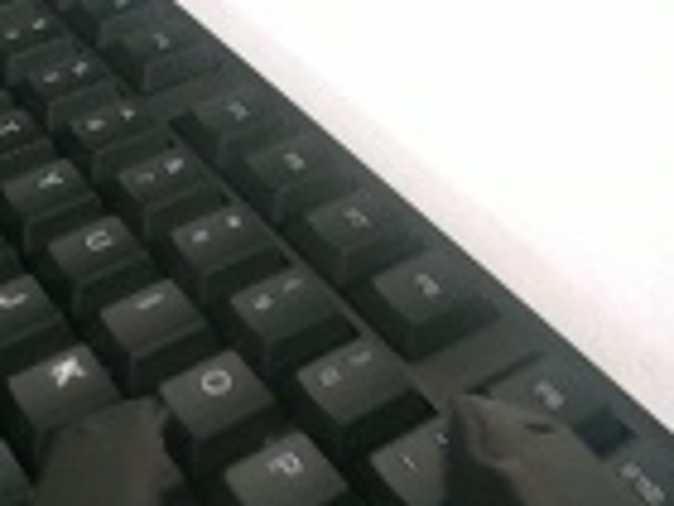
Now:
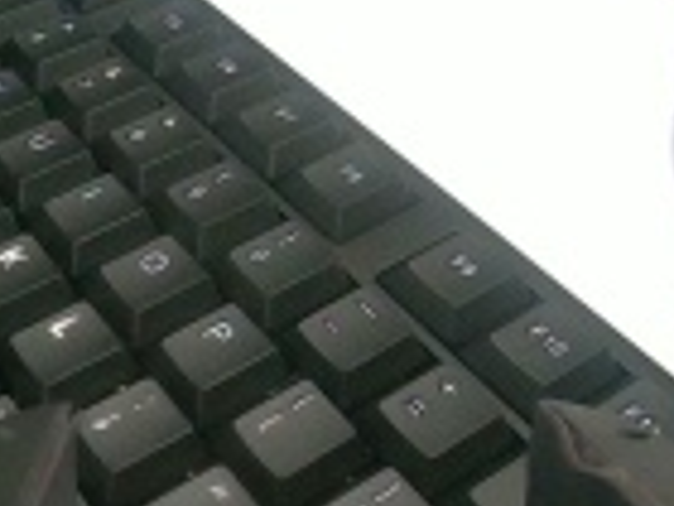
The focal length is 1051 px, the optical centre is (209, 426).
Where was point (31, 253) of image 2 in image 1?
[86, 366]
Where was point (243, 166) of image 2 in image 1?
[309, 270]
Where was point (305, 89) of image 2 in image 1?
[376, 186]
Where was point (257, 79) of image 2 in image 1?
[326, 176]
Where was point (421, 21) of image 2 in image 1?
[492, 103]
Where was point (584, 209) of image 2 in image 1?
[668, 315]
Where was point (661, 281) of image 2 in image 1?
out of view
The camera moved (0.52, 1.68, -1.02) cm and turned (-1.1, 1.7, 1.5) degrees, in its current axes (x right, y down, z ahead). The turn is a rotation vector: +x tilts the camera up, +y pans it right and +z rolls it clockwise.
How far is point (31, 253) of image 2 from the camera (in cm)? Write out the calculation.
Match in image 1: (86, 366)
Lens distortion: small
Without the rotation = (86, 366) rotated by (1.1, -1.7, -1.5) degrees = (52, 349)
Shift in y = 349 - 253 = 96 px
Pixels from centre = 349 - 426 = -77 px
Depth = (focal length * move down - pixels from centre * move ahead) / shift = (1051 * 1.68 - (-77) * (-1.02)) / 96 = (1765.68 - 78.54) / 96 = 1687.14 / 96 = 17.6 cm
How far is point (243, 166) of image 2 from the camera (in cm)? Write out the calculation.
Match in image 1: (309, 270)
Lens distortion: small
Without the rotation = (309, 270) rotated by (1.1, -1.7, -1.5) degrees = (273, 248)
Shift in y = 248 - 166 = 82 px
Pixels from centre = 248 - 426 = -178 px
Depth = (focal length * move down - pixels from centre * move ahead) / shift = (1051 * 1.68 - (-178) * (-1.02)) / 82 = (1765.68 - 181.56) / 82 = 1584.12 / 82 = 19.3 cm
